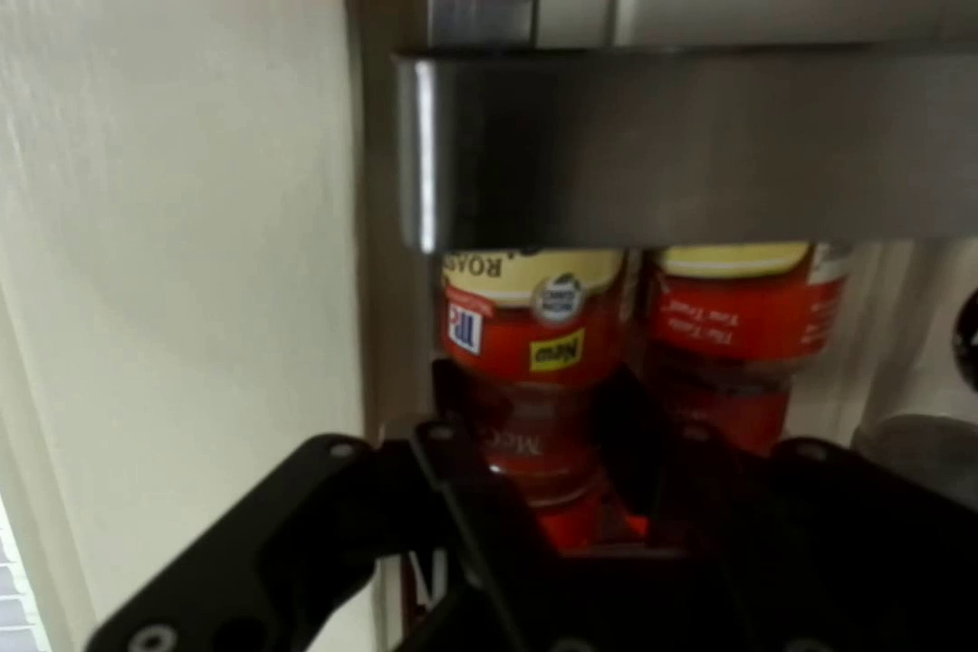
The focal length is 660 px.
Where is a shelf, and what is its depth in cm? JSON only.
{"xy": [687, 150], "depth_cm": 8.7}
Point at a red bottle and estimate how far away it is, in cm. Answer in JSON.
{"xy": [535, 330], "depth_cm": 13.9}
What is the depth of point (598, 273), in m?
0.135
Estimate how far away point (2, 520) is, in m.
0.327
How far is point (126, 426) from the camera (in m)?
0.175
